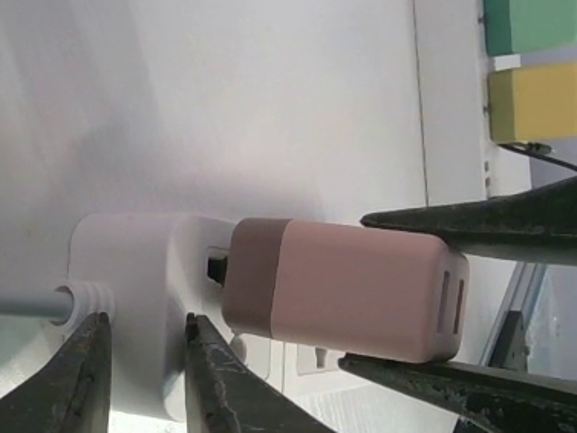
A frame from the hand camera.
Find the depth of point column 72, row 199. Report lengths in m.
Looks like 0.155 m.
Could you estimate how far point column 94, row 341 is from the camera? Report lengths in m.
It's roughly 0.117 m from the lens.
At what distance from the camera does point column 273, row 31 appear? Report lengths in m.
Somewhere near 0.247 m.
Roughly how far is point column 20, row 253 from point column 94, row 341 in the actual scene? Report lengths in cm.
I'd say 3.6 cm.
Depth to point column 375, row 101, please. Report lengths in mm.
Maybe 338 mm.
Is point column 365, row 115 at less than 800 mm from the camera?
Yes
